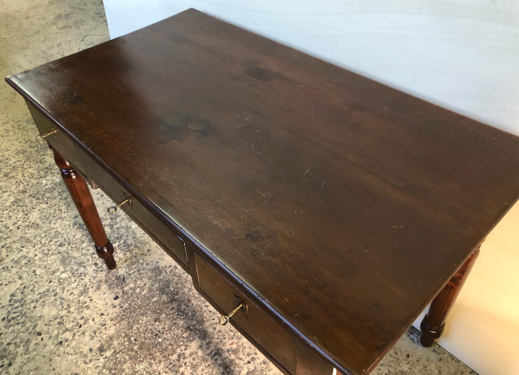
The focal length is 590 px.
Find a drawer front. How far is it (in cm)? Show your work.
Pixel: (135, 208)
Opposite edges: (78, 150), (187, 264)
Size in the image = √((187 − 78)² + (264 − 150)²) = 158 px
Physical size ≈ 39.0 cm
Distance from the camera = focal length × physical size / size in the image = 590 × 39.0 / 158 = 145.6 cm
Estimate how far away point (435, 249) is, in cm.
123.1
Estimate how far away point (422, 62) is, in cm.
153.0
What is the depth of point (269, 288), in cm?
118.7
